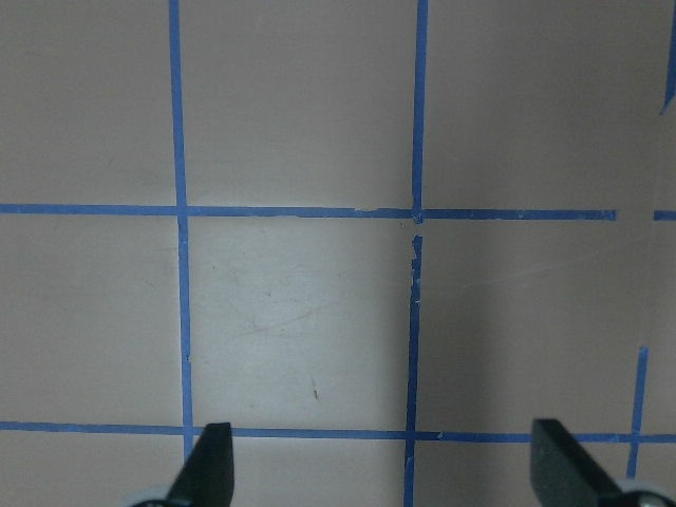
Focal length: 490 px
Operator: From where this photo was taken, how far away is the point at [161, 339], in centimetres?
Robot: 51.8
Operator: Please tell me the depth of the point at [275, 75] as seen from the camera. (Unit: centimetres)
Robot: 47.9
Operator: Range to the point at [393, 369], in centimetres?
Robot: 51.7
